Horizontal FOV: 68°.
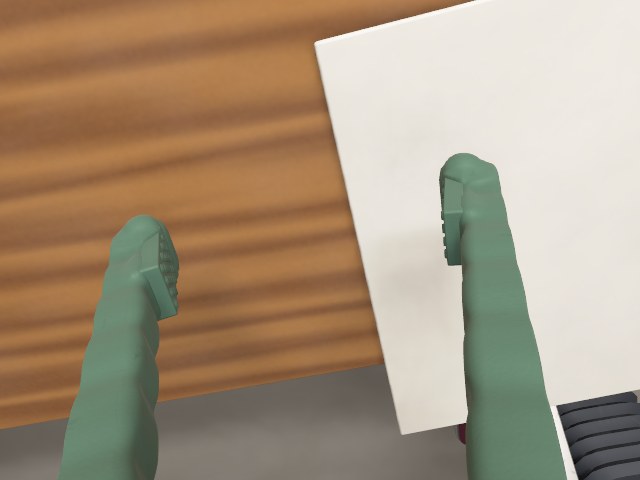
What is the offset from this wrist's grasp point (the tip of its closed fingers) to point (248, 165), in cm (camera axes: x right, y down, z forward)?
(-2.6, -2.3, 3.4)

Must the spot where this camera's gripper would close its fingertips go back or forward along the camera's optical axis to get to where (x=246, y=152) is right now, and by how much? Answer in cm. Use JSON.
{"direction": "forward", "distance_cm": 3.1}

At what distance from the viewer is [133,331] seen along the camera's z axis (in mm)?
111

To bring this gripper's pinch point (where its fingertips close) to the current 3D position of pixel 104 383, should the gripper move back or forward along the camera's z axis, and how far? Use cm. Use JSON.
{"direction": "back", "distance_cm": 7.8}

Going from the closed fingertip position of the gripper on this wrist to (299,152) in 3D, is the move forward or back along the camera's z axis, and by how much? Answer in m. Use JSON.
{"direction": "forward", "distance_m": 0.032}

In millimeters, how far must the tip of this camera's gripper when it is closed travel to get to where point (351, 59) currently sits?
64

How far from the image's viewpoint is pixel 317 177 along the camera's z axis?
21.1 cm

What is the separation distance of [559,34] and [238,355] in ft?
0.703

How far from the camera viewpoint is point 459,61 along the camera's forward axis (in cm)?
18.6

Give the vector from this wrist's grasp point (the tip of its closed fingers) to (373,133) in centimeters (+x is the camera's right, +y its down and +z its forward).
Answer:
(2.8, -3.6, 2.6)

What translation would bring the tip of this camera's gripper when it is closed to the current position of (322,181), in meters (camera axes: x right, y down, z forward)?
(0.007, -0.017, 0.039)

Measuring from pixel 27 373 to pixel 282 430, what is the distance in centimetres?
126.4

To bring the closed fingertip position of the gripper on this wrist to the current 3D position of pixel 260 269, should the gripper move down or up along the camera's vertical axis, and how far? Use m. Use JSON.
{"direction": "down", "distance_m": 0.024}

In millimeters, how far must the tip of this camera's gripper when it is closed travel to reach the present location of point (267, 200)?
47

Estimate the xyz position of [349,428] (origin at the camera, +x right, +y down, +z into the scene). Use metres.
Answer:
(0.089, 0.570, 1.434)

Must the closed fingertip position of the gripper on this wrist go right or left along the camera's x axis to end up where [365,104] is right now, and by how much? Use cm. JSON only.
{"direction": "right", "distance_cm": 2.4}

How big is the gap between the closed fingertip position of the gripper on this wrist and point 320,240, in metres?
0.056

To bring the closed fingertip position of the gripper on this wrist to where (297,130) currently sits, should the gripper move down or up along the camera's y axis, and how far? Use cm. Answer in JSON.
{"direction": "up", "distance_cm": 3.7}

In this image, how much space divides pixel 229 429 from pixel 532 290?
1335 mm

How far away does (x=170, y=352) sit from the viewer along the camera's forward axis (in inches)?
10.23
